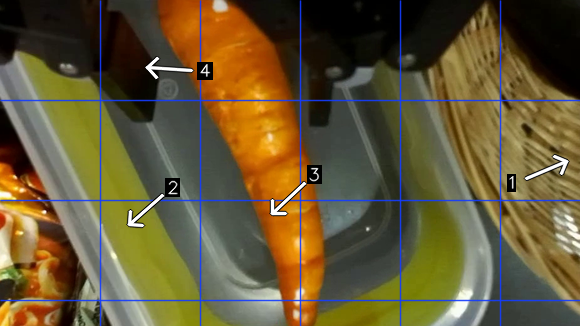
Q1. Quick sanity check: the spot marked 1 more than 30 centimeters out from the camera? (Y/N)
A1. N

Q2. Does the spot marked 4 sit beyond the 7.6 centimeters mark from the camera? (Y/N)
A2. Y

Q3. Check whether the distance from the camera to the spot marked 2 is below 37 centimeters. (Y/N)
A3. Y

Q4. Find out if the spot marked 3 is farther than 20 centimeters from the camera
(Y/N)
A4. N

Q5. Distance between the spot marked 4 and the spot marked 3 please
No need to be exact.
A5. 7 centimeters

